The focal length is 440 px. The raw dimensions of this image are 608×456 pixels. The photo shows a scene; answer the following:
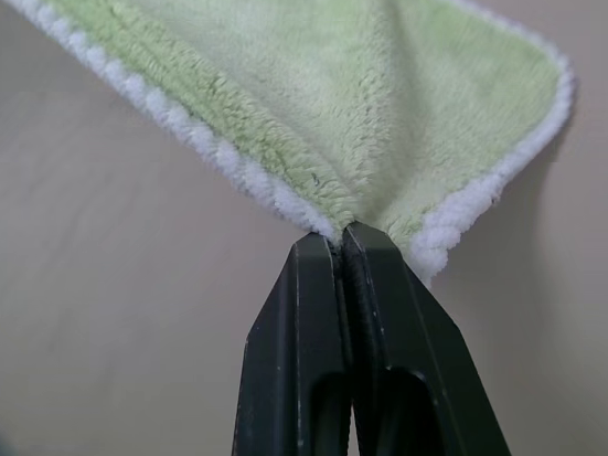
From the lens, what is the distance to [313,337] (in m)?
0.063

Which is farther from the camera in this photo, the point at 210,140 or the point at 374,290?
the point at 210,140

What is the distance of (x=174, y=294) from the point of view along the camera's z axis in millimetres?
185

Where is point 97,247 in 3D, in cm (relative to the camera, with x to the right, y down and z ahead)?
(-9.3, 0.9, 19.5)

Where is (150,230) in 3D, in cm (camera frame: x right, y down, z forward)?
(-6.9, 0.1, 19.6)

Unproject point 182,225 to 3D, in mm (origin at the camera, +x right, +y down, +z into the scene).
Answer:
(-54, -1, 195)

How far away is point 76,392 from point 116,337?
0.025 m

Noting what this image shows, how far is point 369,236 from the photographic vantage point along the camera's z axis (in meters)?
0.084

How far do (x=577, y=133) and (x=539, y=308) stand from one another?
88 millimetres

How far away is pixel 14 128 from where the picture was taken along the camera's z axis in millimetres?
222

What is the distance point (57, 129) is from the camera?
0.220m

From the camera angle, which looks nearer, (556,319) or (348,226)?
(348,226)

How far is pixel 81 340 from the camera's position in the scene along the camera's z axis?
0.180m

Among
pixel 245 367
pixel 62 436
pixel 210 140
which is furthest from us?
pixel 62 436

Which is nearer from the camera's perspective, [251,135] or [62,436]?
[251,135]

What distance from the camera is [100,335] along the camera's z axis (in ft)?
0.591

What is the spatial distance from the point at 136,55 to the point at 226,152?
41 millimetres

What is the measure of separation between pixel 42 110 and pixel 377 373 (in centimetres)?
23.6

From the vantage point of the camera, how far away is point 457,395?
0.193 ft

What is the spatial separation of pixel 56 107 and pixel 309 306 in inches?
8.61

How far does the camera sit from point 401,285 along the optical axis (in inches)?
2.81

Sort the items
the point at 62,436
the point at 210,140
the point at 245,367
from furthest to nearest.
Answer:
the point at 62,436 → the point at 210,140 → the point at 245,367

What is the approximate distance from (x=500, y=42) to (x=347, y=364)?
0.193m
